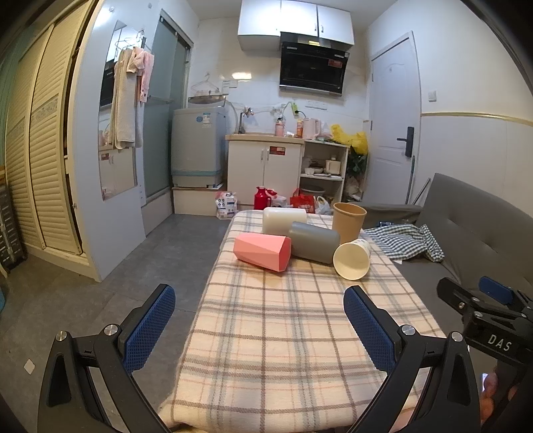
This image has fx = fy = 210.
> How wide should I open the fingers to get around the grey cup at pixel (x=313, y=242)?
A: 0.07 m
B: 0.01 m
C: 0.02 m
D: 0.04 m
A
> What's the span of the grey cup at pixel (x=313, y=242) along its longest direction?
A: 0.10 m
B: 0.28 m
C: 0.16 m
A
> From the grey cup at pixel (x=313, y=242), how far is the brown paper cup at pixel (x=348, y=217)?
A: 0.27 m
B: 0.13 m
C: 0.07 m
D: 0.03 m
B
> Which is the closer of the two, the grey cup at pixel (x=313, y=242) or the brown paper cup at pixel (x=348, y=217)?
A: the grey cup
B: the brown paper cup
A
